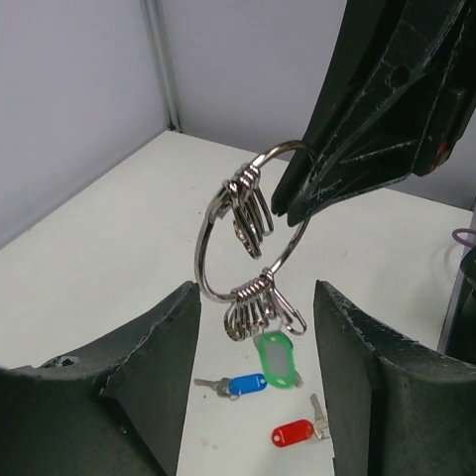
**Question:** Should the jaws be shifted right to match up with the red key at pixel (x=296, y=431)? (yes/no)
**Answer:** yes

**Question:** Tell me the sideways offset of the blue key at pixel (x=254, y=382) relative to the end effector.
**Answer:** left 0.6cm

**Question:** Along the tool's pointing axis, how far past the tip is the blue key at pixel (x=254, y=382)?
**Answer:** 9.2cm

**Question:** 7.2cm forward along the gripper axis — would that still leave it short of the red key at pixel (x=296, y=431)? (yes/no)
**Answer:** no

